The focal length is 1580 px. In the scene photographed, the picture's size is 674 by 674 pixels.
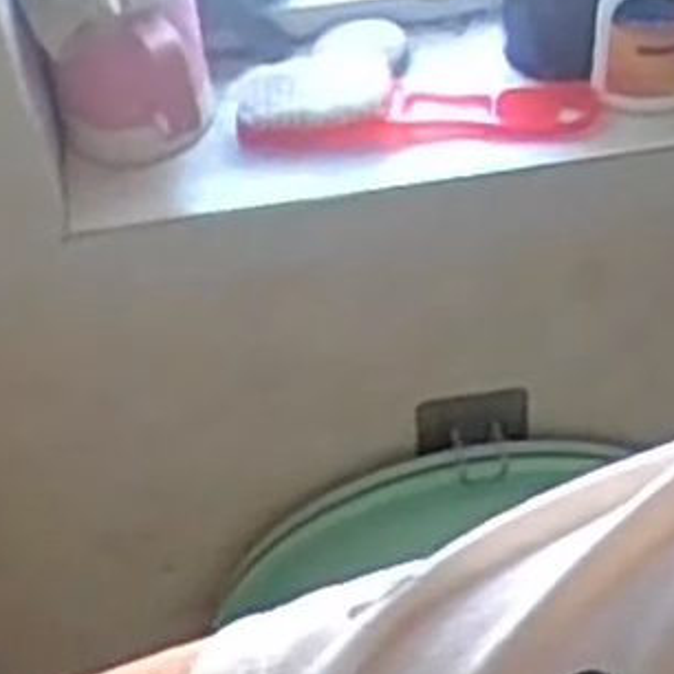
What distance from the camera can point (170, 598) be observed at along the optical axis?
104.3 centimetres

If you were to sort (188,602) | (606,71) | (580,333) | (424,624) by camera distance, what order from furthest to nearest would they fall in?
(188,602) → (580,333) → (606,71) → (424,624)

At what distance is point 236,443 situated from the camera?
38.58 inches

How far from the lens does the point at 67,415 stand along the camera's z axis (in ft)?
3.100

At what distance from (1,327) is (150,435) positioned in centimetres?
12.2

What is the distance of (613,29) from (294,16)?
213 millimetres

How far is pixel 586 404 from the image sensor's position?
98.9 cm

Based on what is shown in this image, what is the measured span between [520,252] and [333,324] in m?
0.116

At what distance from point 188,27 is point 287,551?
1.090 ft

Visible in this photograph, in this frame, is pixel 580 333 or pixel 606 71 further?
pixel 580 333

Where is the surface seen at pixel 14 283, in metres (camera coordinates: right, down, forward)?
(-0.176, -0.029, 0.872)

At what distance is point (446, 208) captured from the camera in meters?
0.867

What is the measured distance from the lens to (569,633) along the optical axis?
0.870ft

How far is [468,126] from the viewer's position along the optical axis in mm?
882

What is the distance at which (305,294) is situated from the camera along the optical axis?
90.4 cm

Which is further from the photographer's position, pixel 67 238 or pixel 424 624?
pixel 67 238

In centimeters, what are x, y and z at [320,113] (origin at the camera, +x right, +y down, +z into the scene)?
(-0.9, -12.1, 87.1)

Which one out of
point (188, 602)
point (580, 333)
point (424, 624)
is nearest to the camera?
point (424, 624)

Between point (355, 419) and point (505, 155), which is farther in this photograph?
point (355, 419)

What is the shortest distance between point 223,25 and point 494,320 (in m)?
0.237

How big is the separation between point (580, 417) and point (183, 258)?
0.925 feet

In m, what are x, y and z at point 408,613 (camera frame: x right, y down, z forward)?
(0.013, 0.051, 0.288)

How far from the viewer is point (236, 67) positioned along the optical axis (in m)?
0.988
